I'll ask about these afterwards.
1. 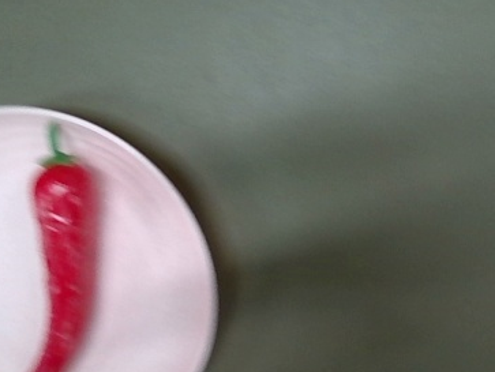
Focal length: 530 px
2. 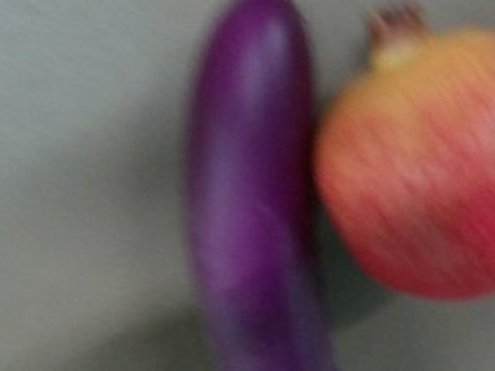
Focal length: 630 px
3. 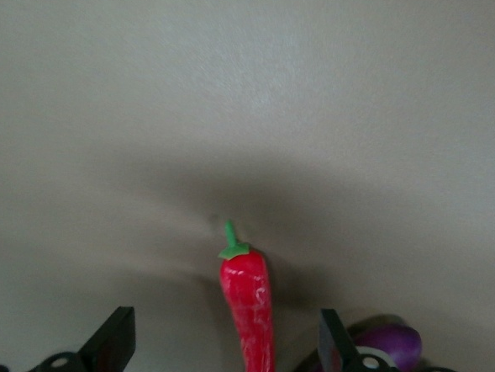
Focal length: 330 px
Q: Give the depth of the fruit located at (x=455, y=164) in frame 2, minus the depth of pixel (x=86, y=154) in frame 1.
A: -5.3 inches
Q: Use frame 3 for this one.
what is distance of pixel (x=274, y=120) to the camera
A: 8.2 inches
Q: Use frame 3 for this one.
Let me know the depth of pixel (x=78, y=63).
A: 8.0 inches
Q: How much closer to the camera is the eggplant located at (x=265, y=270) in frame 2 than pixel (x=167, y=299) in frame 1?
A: 4.8 inches
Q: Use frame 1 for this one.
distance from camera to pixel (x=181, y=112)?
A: 11.5 inches
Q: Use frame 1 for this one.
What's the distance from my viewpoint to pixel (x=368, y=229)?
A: 11.4 inches
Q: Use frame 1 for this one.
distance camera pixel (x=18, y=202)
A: 12.0 inches
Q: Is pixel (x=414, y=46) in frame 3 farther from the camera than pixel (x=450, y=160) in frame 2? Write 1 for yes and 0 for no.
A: 1
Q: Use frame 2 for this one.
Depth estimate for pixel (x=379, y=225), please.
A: 6.4 inches
